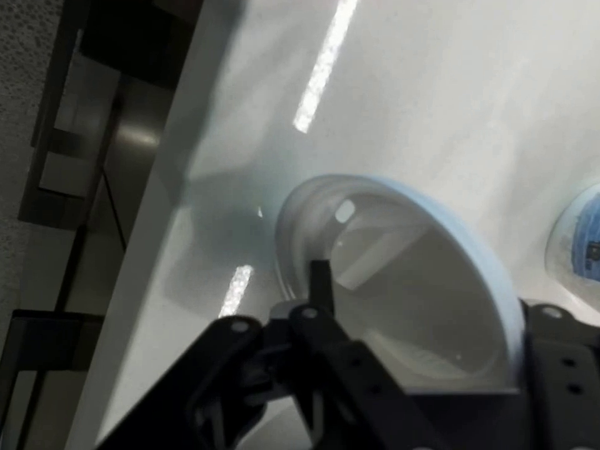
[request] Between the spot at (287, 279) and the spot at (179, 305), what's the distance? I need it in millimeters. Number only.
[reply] 39
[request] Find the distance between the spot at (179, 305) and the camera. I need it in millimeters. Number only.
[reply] 157
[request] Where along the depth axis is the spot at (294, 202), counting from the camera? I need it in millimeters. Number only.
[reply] 157
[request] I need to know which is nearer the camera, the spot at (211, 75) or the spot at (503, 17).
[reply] spot at (211, 75)
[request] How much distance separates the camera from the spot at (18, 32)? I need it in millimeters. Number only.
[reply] 808
